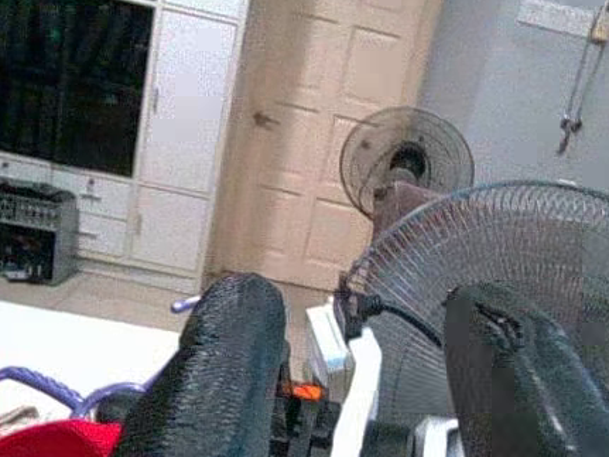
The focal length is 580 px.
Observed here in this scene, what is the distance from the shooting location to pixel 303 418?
0.771 feet

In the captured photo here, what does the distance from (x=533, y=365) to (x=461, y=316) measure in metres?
0.022

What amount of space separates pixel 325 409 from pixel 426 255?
1.390 feet

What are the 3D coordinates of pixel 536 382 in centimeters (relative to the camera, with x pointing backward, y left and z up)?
(-6.5, -2.7, -1.8)

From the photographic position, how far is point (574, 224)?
61.5 centimetres

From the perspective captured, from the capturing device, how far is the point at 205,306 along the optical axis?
0.082 m

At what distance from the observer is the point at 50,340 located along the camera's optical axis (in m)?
0.567

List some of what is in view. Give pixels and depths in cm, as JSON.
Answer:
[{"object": "standing fan", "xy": [537, 270], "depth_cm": 62.0}]

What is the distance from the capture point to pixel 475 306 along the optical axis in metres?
0.085

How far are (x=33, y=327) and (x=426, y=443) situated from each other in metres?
0.486

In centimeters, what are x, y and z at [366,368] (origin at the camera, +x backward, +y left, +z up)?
(-25.0, -2.7, -6.2)

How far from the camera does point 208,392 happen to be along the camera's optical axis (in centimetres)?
6.3

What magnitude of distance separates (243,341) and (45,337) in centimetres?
56.6

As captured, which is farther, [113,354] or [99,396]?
[113,354]

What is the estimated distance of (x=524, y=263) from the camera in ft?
2.043

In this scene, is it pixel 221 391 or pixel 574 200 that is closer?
pixel 221 391

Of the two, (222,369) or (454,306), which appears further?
(454,306)

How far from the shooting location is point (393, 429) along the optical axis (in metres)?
0.239
